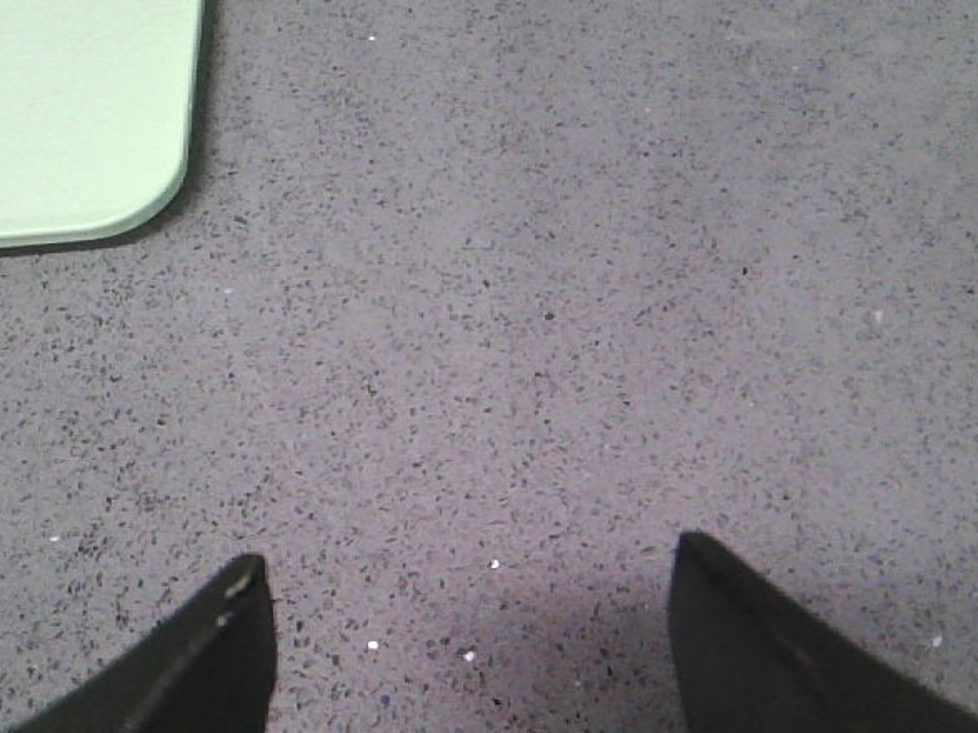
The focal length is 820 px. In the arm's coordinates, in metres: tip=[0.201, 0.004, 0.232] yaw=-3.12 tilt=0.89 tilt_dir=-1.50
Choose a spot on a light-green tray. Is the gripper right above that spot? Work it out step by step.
Light-green tray: at (62, 95)
Where the gripper would land: (517, 732)
Error right in the picture ≈ -0.180 m
Error up in the picture ≈ 0.253 m
Picture right, in the arm's axes = (cos(yaw), sin(yaw)) = (cos(-3.12), sin(-3.12)) = (-1.000, -0.022)
Picture up, in the arm's axes = (-sin(yaw), cos(yaw)) = (0.022, -1.000)
Move = error right * picture right + error up * picture up = -0.180 * (-1.000, -0.022) + 0.253 * (0.022, -1.000) = (0.186, -0.249) m
Goal = tip + move = (0.201, 0.004) + (0.186, -0.249) = (0.387, -0.245) m
Length of the move = sqrt(0.186^2 + (-0.249)^2) = 0.311 m
Lined up (within 0.02 m)? 0.311 >= 0.02, so no
